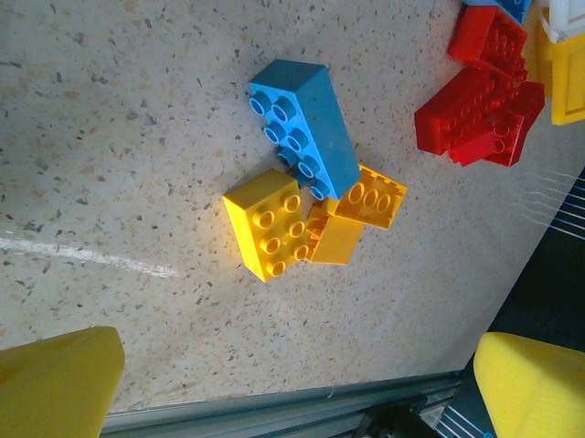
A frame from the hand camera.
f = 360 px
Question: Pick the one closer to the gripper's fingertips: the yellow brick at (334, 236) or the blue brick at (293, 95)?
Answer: blue brick

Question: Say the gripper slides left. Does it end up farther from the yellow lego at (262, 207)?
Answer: nope

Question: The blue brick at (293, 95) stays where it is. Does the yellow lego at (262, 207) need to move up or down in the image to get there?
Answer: up

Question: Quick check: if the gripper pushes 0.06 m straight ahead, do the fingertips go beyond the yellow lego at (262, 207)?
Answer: nope

